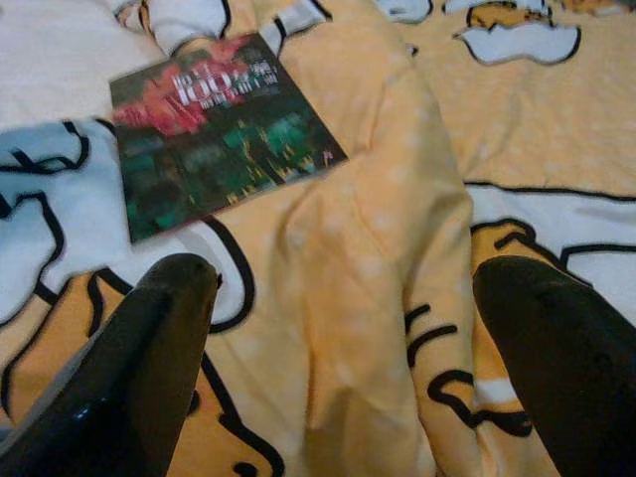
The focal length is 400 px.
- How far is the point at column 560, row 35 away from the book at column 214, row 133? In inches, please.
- I'd say 15.6in.
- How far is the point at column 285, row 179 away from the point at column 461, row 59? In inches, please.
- I'd say 10.6in.
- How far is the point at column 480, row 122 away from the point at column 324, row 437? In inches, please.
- I'd say 10.2in.
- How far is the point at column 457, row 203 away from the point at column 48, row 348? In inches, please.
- I'd say 8.6in.
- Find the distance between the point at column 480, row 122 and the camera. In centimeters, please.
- Close to 31.9cm.
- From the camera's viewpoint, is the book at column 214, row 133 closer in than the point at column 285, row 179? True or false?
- false
